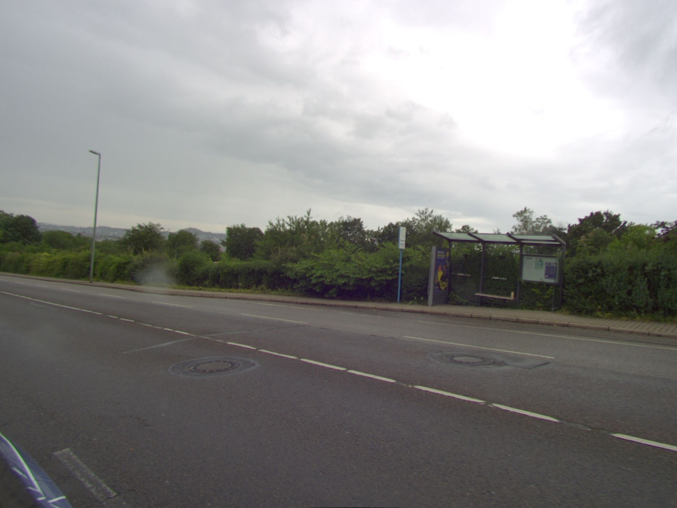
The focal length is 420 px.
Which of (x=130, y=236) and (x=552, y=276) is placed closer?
(x=552, y=276)

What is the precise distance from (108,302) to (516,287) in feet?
46.6

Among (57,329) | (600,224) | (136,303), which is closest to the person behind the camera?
(57,329)

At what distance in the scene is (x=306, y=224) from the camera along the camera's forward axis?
94.5 ft

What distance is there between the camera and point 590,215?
69.7 m

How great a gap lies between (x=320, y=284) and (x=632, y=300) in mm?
12174

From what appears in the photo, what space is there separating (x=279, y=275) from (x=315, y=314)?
1162 cm

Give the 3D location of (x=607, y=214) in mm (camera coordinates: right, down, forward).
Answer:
(43446, -6115, 66272)

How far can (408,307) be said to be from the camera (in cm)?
1602

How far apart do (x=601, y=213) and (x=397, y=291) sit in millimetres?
61982

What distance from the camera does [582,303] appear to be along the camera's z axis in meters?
14.0

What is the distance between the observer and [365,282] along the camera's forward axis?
19422 millimetres

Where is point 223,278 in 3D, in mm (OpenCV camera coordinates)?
(-6816, 1393, 25427)

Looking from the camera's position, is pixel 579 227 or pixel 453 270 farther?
pixel 579 227

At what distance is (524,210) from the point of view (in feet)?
238

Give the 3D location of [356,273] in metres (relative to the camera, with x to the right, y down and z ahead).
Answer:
(0.81, 0.84, 18.55)

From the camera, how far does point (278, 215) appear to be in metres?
29.6

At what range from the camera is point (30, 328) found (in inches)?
315

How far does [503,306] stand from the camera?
15.7m

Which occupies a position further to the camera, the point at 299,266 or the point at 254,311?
the point at 299,266

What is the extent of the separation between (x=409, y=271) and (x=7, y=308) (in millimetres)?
13541

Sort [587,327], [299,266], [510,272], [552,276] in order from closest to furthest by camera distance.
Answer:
[587,327] → [552,276] → [510,272] → [299,266]

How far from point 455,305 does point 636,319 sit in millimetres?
5780
